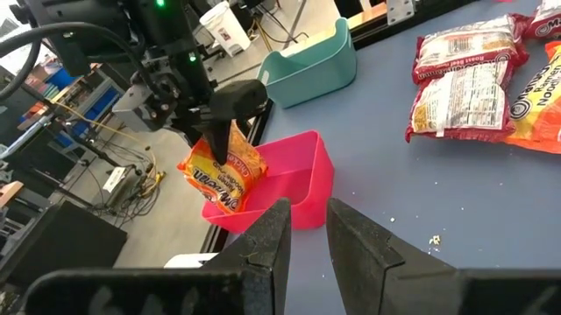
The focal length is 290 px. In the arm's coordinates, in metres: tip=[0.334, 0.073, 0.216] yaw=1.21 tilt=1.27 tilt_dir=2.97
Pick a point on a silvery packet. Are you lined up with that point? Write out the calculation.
Silvery packet: at (465, 45)
Going straight down, the gripper lands: below the image
Offset right in the image ~ 0.181 m
Offset up in the image ~ 0.325 m
Image right, in the arm's axes = (cos(yaw), sin(yaw)) = (cos(1.21), sin(1.21)) = (0.353, 0.936)
Image up, in the arm's axes = (-sin(yaw), cos(yaw)) = (-0.936, 0.353)
Move = offset right * image right + offset up * image up = 0.181 * (0.353, 0.936) + 0.325 * (-0.936, 0.353) = (-0.240, 0.284) m
Target = tip + move = (0.334, 0.073) + (-0.240, 0.284) = (0.094, 0.357) m
Distance to move = sqrt((-0.240)**2 + 0.284**2) = 0.372 m
Lined up (within 0.02 m)? 0.372 >= 0.02, so no
